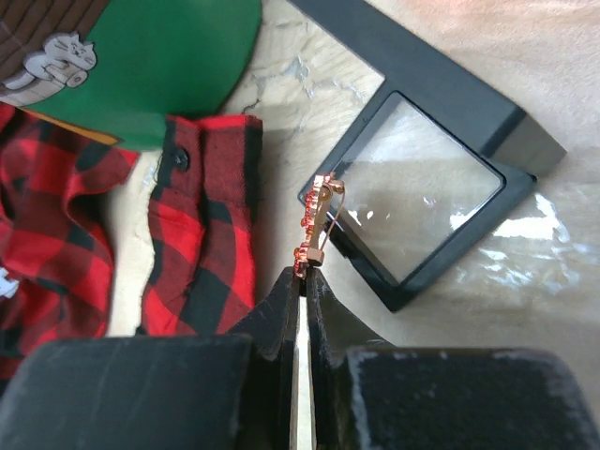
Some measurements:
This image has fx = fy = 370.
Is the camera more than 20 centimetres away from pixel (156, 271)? yes
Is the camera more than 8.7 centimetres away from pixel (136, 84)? yes
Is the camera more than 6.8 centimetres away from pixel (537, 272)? yes
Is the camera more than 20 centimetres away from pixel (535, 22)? no
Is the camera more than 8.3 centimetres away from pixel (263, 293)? yes
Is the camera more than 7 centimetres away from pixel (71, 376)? no
